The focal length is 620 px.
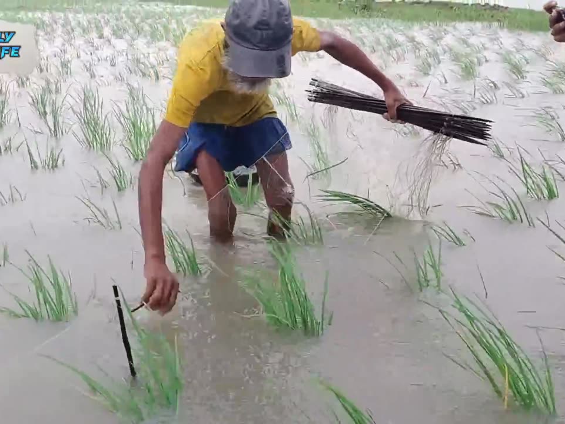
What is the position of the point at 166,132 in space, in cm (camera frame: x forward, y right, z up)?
(158, -30, 21)

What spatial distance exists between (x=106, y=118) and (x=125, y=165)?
442 mm

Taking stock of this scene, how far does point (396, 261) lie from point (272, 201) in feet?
1.72

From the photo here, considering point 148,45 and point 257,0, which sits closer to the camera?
point 257,0

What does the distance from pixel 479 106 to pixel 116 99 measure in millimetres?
2412

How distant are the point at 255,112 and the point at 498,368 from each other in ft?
4.41

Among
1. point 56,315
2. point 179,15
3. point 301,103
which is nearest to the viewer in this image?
point 56,315

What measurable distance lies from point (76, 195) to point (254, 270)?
993 millimetres

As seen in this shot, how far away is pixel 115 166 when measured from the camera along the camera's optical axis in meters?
2.48

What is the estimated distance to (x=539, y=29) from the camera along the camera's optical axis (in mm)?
8669

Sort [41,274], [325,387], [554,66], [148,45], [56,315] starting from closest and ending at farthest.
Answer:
1. [325,387]
2. [56,315]
3. [41,274]
4. [554,66]
5. [148,45]

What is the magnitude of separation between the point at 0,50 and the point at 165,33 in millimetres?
3576

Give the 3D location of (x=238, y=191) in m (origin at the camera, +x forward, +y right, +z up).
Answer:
(2.29, -0.16, 0.08)

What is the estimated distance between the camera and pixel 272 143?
2.23 m

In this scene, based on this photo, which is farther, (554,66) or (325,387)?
(554,66)

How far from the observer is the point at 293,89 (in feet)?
15.5

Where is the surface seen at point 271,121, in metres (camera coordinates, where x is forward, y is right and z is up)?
(2.24, -0.04, 0.33)

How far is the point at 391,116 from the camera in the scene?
2.23m

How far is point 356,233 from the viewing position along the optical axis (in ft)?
6.95

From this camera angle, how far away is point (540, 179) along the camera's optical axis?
2.29 m

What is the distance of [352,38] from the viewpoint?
24.7 feet

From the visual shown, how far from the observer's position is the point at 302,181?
8.87 feet

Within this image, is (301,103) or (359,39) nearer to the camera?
(301,103)
